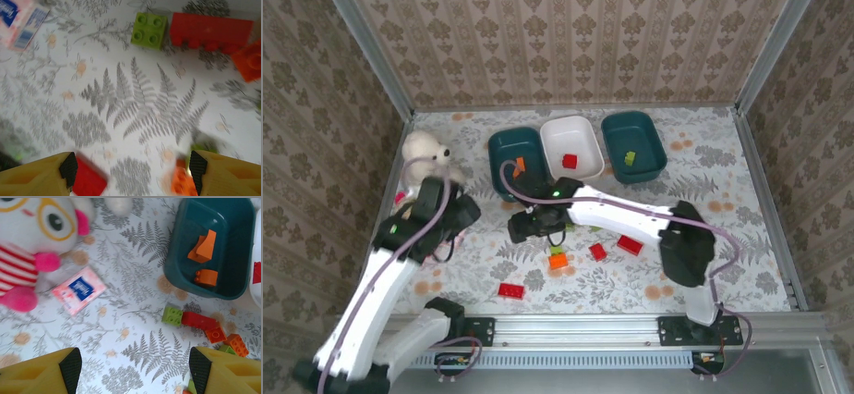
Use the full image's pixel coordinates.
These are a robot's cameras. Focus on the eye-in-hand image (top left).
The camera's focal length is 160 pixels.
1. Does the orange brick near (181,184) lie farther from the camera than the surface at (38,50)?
No
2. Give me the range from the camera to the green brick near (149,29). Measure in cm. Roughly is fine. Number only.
16
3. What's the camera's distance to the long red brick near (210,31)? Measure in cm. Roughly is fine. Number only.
13
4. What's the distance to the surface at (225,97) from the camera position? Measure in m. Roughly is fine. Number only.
0.17
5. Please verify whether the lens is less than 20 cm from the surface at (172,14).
Yes
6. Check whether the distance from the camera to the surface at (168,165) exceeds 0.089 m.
Yes
